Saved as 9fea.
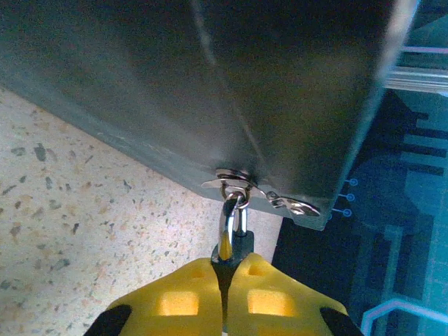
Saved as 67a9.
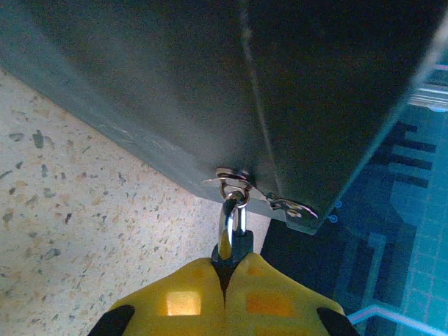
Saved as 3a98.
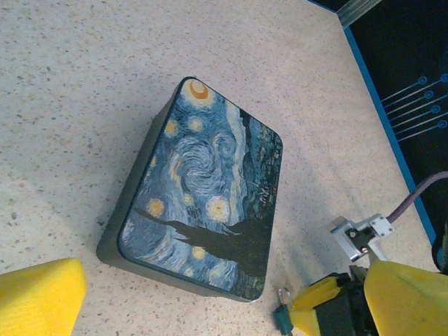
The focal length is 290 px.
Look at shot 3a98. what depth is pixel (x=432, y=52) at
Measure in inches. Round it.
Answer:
25 inches
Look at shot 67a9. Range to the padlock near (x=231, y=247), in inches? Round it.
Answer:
4 inches
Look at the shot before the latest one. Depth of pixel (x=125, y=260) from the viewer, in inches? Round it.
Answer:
5 inches
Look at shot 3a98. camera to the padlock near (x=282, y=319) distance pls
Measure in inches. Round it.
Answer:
12 inches
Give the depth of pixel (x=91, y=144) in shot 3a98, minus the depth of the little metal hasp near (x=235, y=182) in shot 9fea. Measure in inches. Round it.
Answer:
7 inches
